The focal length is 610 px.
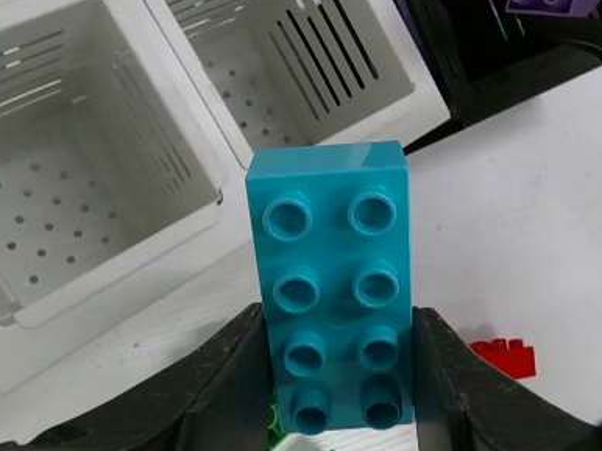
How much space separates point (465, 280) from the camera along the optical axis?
0.394m

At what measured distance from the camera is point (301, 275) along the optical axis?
0.127 meters

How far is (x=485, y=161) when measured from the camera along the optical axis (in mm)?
412

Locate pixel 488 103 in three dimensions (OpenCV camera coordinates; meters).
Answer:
(0.080, -0.052, 0.256)

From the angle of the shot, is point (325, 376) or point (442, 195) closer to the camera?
point (325, 376)

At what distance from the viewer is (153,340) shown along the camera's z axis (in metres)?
0.319

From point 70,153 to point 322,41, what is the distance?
0.415 feet

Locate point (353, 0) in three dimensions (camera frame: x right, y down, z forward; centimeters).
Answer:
(2.1, -9.0, 24.6)

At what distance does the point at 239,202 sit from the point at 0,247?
0.130m

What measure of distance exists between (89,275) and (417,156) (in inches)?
9.92

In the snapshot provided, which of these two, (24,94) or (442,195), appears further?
(442,195)

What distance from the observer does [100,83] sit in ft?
0.869

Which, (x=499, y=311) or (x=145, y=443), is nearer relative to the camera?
(x=145, y=443)

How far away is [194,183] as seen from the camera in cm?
22.4

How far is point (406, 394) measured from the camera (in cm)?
14.0

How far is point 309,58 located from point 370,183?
0.190 metres

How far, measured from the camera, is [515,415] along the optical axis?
0.076 m

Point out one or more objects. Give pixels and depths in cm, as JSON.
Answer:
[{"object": "teal brick", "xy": [332, 275], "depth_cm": 13.0}]
